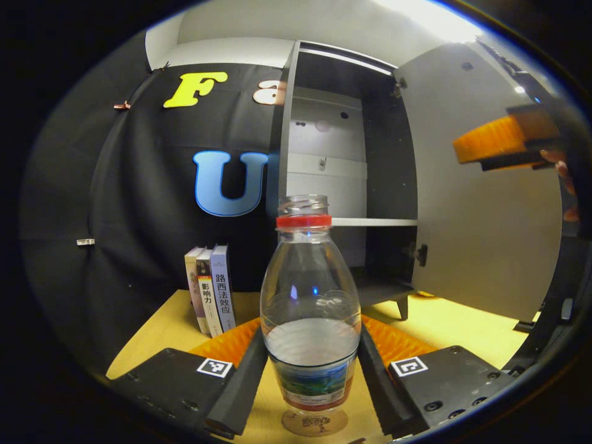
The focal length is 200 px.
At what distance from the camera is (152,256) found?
0.680 metres

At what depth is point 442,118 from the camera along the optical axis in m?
0.314

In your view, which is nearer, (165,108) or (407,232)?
(407,232)

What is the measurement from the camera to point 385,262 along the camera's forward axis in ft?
1.880

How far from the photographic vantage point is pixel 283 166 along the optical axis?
348mm

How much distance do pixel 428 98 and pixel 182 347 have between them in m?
0.966

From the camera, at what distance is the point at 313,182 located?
25.63 inches

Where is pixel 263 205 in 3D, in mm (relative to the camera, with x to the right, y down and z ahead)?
(-131, -78, 785)

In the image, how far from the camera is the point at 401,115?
464 mm

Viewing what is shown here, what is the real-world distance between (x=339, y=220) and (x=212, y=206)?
22.04 inches

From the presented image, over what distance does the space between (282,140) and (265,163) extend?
0.459 metres

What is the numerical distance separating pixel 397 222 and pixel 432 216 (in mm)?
98

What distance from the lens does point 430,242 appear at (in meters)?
0.393

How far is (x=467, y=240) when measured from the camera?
28.8cm

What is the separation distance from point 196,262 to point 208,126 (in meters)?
0.695

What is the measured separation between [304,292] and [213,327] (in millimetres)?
457

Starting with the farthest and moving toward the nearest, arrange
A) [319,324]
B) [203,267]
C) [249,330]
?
[203,267] > [249,330] > [319,324]

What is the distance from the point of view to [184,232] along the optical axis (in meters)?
0.715

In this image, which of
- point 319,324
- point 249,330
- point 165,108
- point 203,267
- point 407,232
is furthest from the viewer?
point 165,108

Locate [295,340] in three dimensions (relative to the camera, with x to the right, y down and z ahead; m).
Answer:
(-0.002, 0.068, 0.083)

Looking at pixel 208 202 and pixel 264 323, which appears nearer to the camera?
pixel 264 323

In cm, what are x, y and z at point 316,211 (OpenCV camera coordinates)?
(1.0, -0.6, 10.0)
